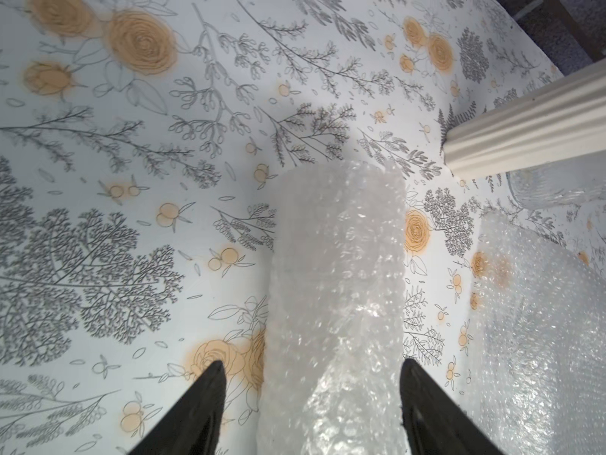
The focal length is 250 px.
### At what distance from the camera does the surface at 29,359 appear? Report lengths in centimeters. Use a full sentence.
Relative to the camera, the surface at 29,359 sits at a depth of 14.0 centimeters.

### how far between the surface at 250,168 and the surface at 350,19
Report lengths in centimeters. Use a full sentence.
The actual distance between the surface at 250,168 and the surface at 350,19 is close to 16.7 centimeters.

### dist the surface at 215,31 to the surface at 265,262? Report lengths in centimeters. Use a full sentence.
Going straight from the surface at 215,31 to the surface at 265,262 covers 16.2 centimeters.

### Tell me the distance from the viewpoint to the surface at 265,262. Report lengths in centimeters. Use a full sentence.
The estimated depth of the surface at 265,262 from the camera is 19.3 centimeters.

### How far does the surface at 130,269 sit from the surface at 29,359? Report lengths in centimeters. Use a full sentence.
Taking depth into account, the surface at 29,359 and the surface at 130,269 are 6.1 centimeters apart.

